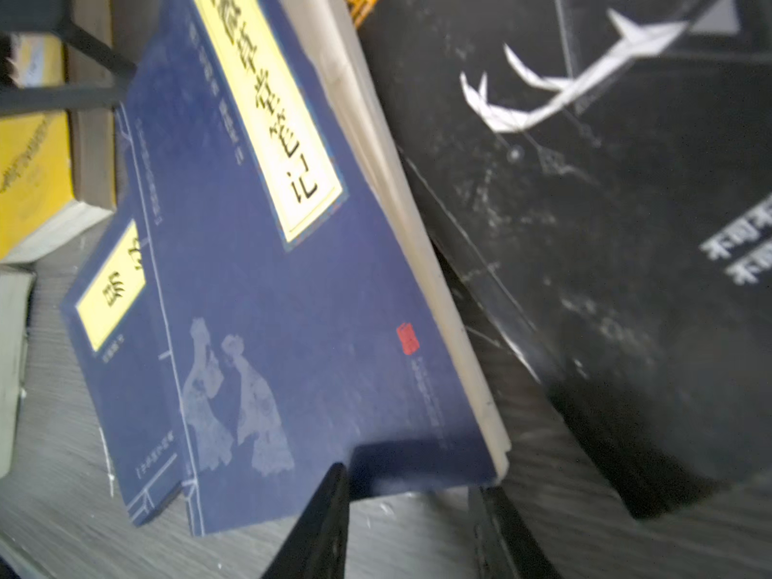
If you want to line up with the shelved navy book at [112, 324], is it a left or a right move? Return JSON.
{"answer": "left"}
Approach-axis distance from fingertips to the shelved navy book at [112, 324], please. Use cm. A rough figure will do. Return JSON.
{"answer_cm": 9}
